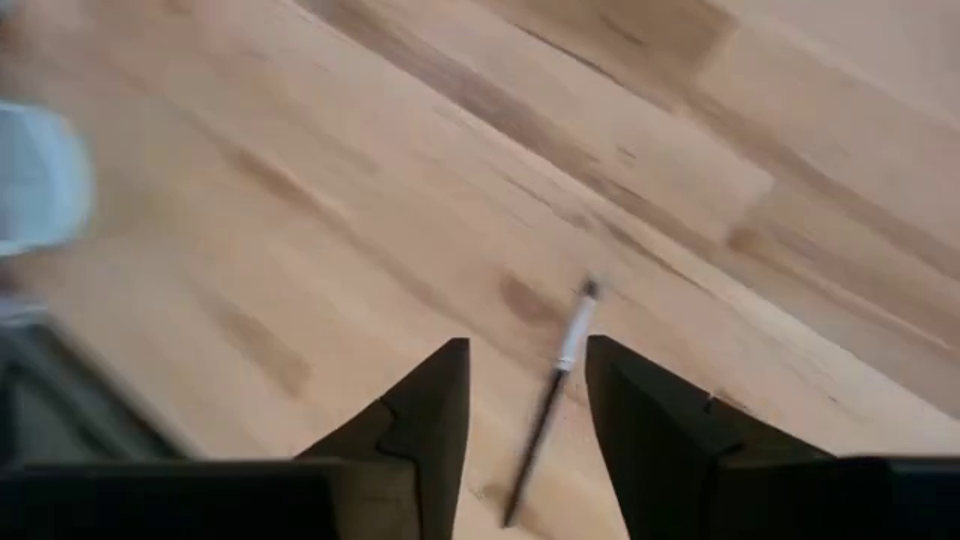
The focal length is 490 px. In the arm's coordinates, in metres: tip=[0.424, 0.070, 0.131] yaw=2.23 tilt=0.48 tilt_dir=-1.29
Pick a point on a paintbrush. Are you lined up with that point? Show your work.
Paintbrush: at (548, 404)
Going straight down, the gripper lands at: (636, 263)
Error right in the picture ≈ -0.039 m
Error up in the picture ≈ -0.077 m
Picture right, in the arm's axes = (cos(yaw), sin(yaw)) = (cos(2.23), sin(2.23)) = (-0.612, 0.790)
Picture up, in the arm's axes = (-sin(yaw), cos(yaw)) = (-0.790, -0.612)
Move = error right * picture right + error up * picture up = -0.039 * (-0.612, 0.790) + (-0.077) * (-0.790, -0.612) = (0.085, 0.016) m
Goal = tip + move = (0.424, 0.070) + (0.085, 0.016) = (0.509, 0.086) m
Distance to move = sqrt(0.085^2 + 0.016^2) = 0.086 m
Lined up (within 0.02 m)? 0.086 >= 0.02, so no
